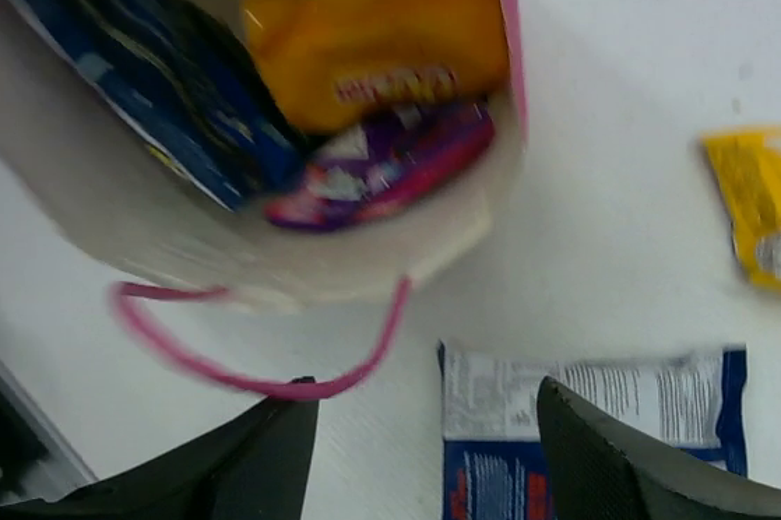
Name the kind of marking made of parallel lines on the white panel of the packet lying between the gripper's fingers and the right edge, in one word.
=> Barcode
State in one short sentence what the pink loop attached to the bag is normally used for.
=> It is a handle for carrying the bag.
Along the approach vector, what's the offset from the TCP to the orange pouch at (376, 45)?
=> Something like 187 mm.
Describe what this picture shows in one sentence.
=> A gripper is near the pink handle of a pale bag holding colourful snack packets, with a blue and white packet and a yellow packet lying on the white surface beside it.
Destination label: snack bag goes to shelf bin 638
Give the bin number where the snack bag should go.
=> Bin 638
